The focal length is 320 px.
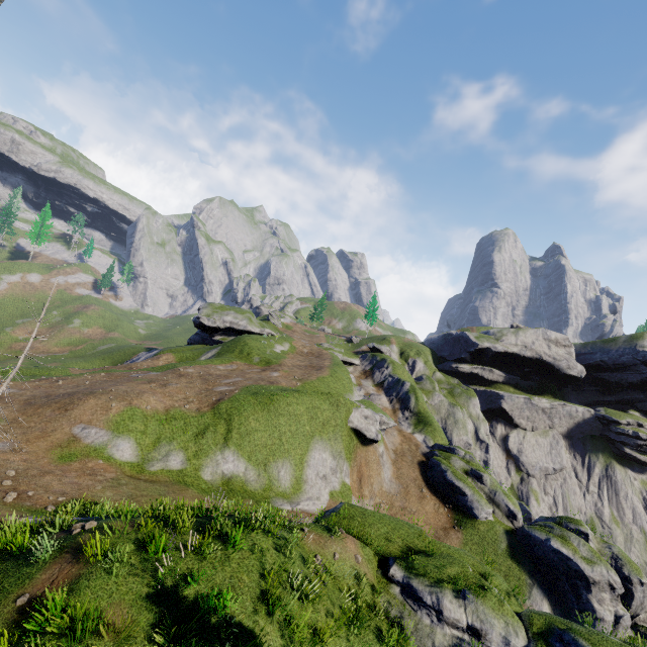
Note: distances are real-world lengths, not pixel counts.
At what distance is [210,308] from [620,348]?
7264 cm

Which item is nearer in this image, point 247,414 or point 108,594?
point 108,594

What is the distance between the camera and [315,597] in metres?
9.77

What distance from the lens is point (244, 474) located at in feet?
72.0

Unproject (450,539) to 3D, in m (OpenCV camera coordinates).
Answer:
(9.61, 16.36, 24.52)

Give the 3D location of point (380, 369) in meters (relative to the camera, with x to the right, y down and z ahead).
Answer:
(8.97, 7.22, 50.78)

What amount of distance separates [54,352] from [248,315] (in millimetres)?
40536

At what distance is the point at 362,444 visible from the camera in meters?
28.3

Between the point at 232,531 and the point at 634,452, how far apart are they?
225 feet

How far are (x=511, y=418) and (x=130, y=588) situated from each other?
61.5 m

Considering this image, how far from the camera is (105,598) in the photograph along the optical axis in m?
7.73

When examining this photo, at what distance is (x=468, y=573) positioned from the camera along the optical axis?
46.0 feet

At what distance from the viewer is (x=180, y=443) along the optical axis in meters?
21.9

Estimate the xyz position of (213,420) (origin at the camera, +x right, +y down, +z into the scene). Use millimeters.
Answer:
(-8153, 7176, 24047)

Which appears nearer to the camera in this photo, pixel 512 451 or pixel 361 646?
pixel 361 646

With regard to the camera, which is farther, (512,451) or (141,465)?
(512,451)

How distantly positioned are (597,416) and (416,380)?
3129cm

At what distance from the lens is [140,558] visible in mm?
8844

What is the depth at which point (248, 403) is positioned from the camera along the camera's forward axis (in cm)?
2550

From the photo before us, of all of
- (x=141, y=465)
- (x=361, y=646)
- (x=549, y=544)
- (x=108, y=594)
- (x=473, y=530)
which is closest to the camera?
(x=108, y=594)

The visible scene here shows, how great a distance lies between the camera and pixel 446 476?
93.7 ft

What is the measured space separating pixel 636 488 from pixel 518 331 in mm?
29527

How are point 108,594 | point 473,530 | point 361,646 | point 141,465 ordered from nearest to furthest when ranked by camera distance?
point 108,594
point 361,646
point 141,465
point 473,530
